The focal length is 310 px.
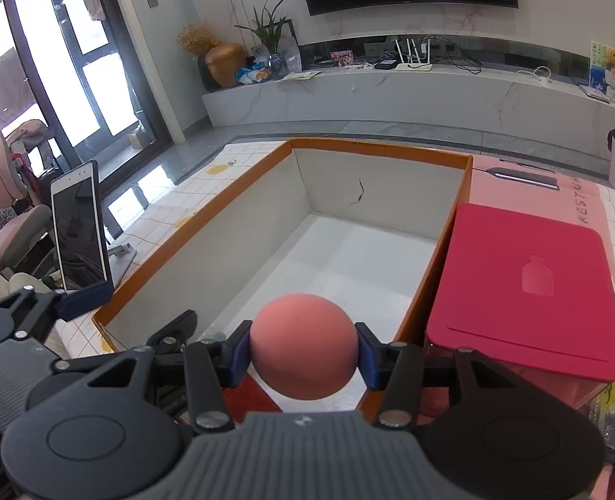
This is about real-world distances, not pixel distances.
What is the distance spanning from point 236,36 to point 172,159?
1074mm

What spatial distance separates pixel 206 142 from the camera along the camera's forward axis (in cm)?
217.1

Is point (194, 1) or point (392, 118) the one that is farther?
point (194, 1)

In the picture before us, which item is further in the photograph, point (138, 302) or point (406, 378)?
point (138, 302)

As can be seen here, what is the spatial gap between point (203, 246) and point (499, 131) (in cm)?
160.3

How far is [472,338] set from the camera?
13.5cm

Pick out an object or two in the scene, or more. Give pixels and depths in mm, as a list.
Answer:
- white tablet (79,233): 380 mm
- red flat case (525,283): 147 mm
- salmon-pink ball (303,351): 111 mm

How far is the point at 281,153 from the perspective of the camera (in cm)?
35.3

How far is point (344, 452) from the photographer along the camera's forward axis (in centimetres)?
5.2

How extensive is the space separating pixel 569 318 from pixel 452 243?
0.090m

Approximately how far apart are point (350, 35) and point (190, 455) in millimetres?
2066

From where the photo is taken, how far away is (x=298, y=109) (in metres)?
1.885

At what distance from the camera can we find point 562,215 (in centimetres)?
31.4

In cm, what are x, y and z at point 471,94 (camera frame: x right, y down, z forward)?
(82.0, -77.8, 126.4)

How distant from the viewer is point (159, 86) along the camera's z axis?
2030mm

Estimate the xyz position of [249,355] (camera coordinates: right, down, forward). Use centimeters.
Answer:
(-2.4, 4.3, 12.1)

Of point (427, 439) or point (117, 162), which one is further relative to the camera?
point (117, 162)

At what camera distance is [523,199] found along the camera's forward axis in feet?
1.158
